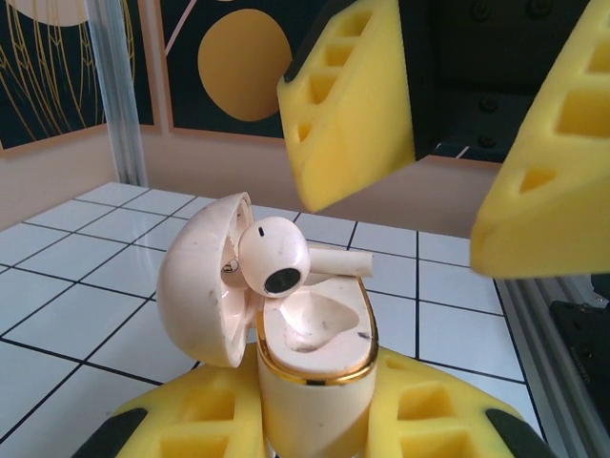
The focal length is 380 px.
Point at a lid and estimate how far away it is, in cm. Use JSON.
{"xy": [206, 301], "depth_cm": 5.7}
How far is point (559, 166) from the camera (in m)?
0.064
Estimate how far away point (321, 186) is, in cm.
10.0
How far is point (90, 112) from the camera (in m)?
0.681
